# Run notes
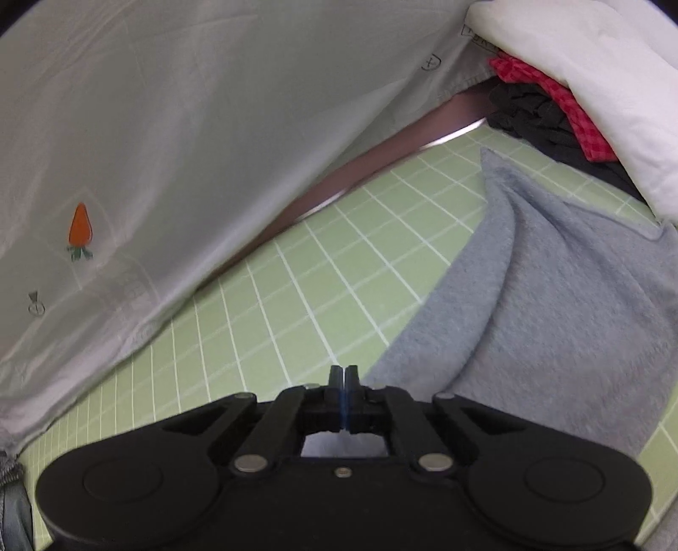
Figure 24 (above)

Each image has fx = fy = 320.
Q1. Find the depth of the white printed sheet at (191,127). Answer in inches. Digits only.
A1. 9.1

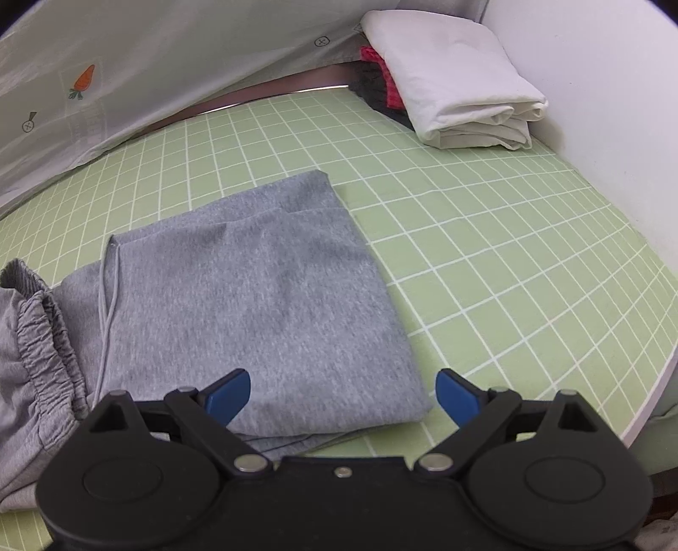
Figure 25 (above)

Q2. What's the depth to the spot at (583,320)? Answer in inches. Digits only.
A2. 9.6

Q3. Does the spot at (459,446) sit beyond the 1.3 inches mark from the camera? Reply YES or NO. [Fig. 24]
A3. YES

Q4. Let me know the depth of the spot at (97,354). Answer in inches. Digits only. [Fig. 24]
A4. 11.8

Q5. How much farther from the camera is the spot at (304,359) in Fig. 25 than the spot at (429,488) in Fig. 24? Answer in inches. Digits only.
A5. 6.2

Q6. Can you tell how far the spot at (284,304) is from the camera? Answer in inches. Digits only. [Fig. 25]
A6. 9.3

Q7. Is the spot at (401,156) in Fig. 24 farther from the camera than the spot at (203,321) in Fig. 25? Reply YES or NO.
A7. YES

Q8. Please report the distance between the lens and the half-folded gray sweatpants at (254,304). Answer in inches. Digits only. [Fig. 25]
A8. 9.2

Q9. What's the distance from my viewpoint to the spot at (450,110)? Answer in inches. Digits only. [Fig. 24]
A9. 12.9

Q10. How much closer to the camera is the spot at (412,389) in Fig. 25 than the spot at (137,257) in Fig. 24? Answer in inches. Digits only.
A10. 4.8

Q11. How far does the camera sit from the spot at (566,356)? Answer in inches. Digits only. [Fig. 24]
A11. 6.6

